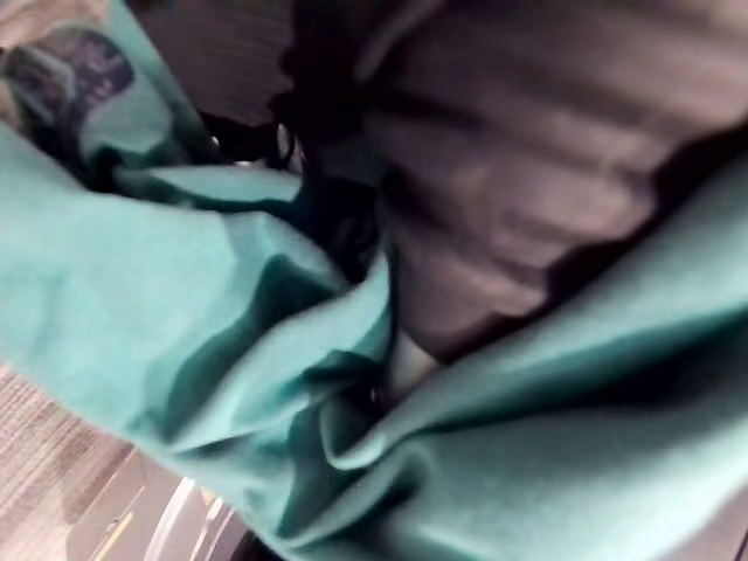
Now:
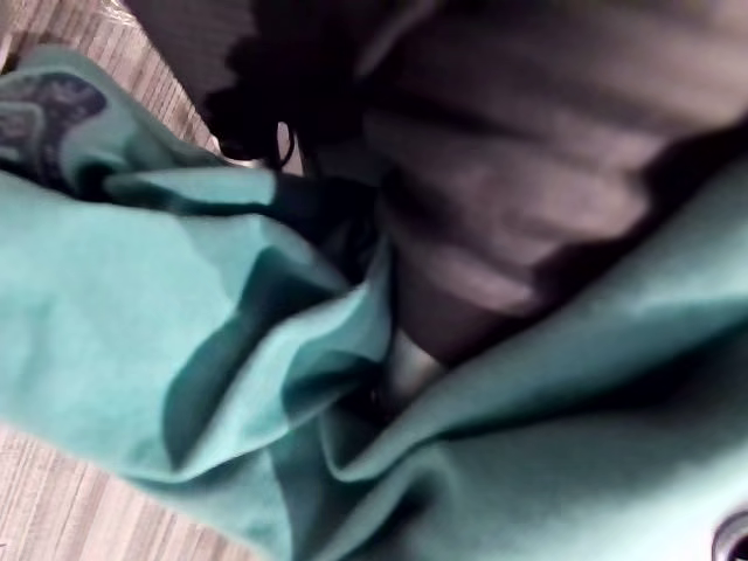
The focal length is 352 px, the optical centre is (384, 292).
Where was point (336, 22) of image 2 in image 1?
on the gripper
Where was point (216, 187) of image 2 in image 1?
moved
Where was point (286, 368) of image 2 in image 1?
moved
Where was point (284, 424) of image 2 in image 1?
moved
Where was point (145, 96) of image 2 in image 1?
hidden
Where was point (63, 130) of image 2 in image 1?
moved
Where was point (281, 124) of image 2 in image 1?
on the gripper
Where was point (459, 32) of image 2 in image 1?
on the gripper
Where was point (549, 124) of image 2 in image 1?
on the gripper
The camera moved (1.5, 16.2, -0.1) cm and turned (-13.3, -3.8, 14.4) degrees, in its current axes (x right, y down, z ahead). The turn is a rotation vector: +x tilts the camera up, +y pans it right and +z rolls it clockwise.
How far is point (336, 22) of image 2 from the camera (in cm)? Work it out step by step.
In image 1: it moves with the camera, so can't triangulate
Depth ~ 6.3 cm
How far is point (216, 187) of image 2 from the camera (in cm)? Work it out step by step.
In image 1: it moved, so can't triangulate
Depth ~ 7.6 cm
